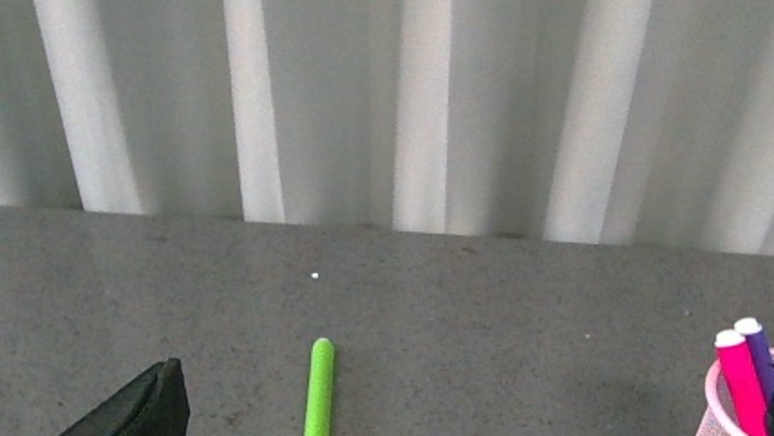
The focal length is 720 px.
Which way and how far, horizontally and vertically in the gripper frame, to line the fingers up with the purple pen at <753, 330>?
17.3 centimetres right, 15.8 centimetres down
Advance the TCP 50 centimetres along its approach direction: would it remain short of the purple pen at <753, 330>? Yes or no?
no
